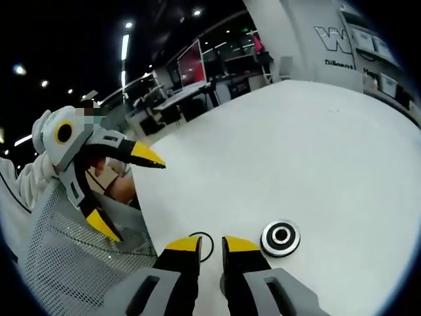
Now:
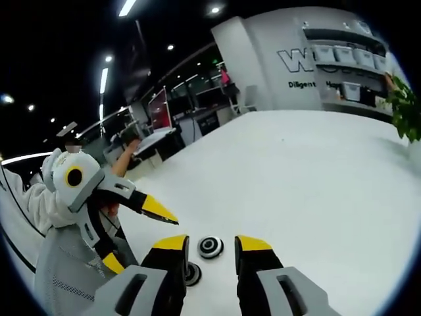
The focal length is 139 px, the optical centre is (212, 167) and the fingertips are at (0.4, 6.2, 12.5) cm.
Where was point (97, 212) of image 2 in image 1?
[83, 170]
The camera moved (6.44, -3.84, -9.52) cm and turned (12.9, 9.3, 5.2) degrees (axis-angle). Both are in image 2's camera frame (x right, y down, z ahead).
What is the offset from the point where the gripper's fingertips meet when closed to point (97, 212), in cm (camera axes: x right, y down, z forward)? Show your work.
Match in image 1: (83, 170)
Lens distortion: too large to triangulate
Depth by eye ≈ 13.6 cm
Right of the camera ≈ -16.0 cm
Down from the camera ≈ 6.2 cm
Offset = (right, down, depth) − fingertips = (-16.0, 6.2, 13.6) − (0.4, 6.2, 12.5) = (-16.4, 0.0, 1.1) cm
Between the fingers? no
